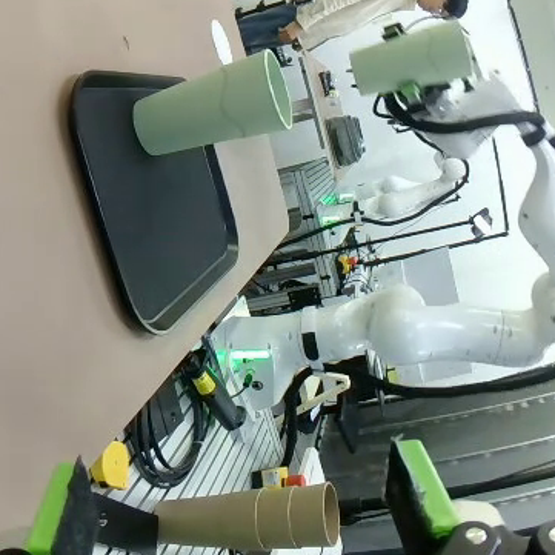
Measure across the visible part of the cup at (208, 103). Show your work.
Real size ≈ 6.8 cm
Opposite edges: (200, 77), (221, 140)
Apparent size = sqrt((221 - 200)^2 + (140 - 77)^2) = 66 px
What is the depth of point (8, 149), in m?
0.373
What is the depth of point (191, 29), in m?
0.860
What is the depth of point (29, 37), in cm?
41.8
